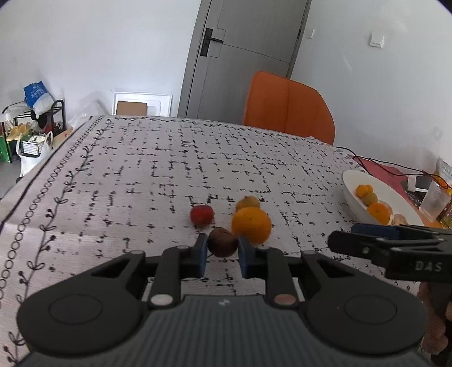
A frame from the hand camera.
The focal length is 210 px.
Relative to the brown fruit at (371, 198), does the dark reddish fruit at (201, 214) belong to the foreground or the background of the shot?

The foreground.

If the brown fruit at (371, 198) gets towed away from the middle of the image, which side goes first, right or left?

Right.

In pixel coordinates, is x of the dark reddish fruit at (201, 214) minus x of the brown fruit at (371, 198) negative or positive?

Negative.

